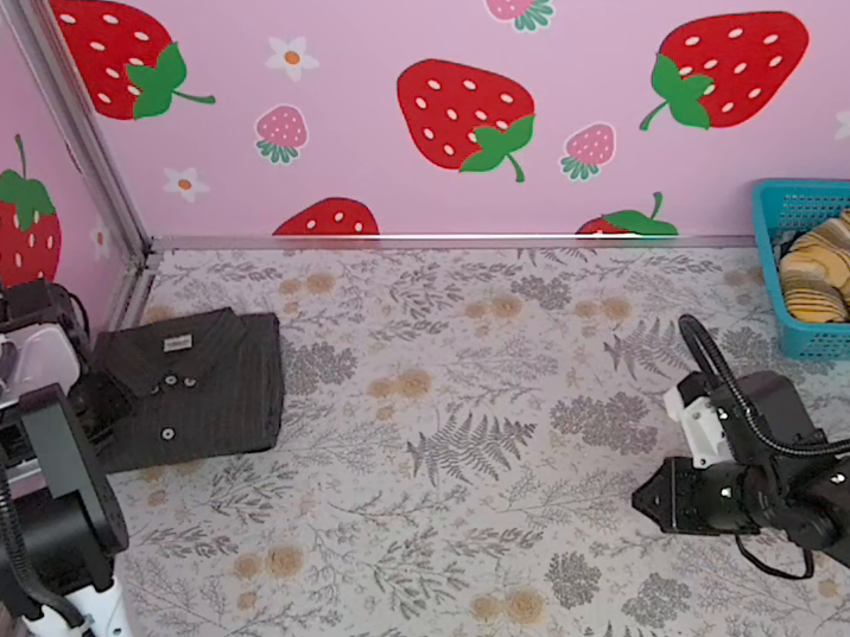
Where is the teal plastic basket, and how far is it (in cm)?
(812, 342), 105.5 cm
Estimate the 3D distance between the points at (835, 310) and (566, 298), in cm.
34.1
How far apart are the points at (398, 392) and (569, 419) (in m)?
0.214
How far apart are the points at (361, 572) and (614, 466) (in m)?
0.310
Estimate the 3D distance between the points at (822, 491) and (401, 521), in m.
0.493
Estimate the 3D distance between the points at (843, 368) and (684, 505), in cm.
44.9
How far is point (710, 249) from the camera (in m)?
1.238
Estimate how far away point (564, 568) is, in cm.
93.0
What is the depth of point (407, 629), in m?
0.888
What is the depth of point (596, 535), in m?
0.952
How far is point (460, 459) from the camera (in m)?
1.015
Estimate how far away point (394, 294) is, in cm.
118.0
